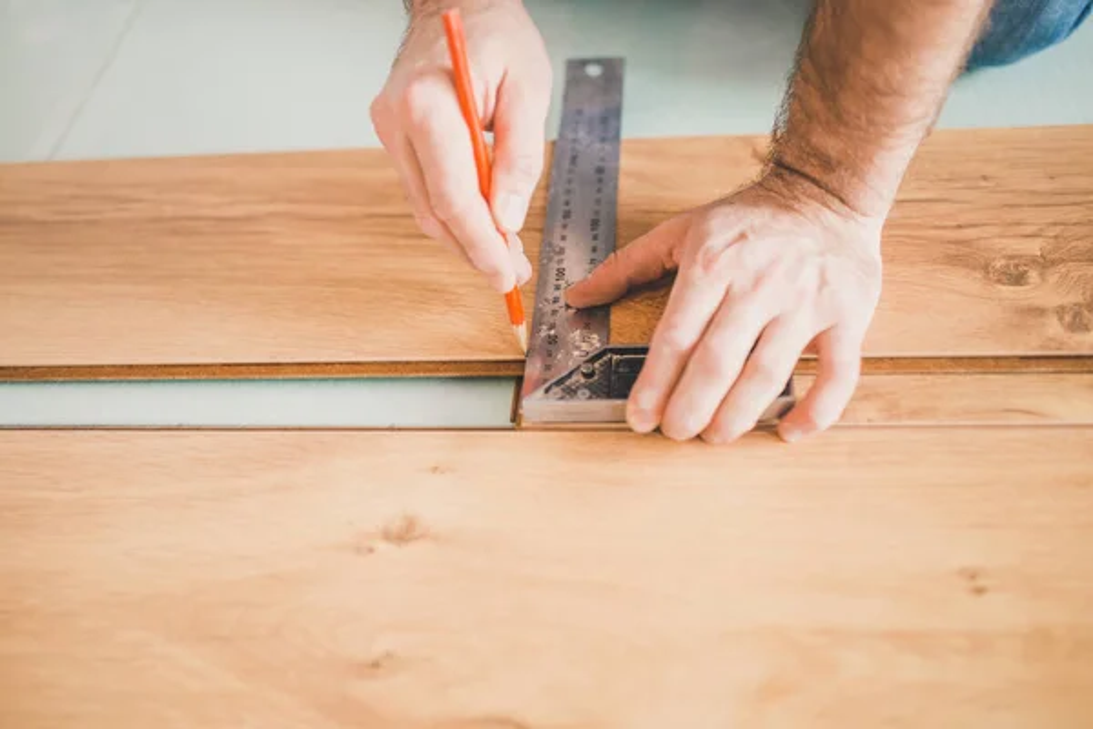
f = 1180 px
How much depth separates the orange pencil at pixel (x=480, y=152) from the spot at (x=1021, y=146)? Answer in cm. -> 13.9
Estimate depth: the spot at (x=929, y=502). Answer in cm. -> 53.0
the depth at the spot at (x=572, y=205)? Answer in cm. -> 69.4
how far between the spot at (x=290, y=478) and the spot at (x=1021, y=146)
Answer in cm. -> 45.7
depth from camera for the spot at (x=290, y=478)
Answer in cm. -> 56.5
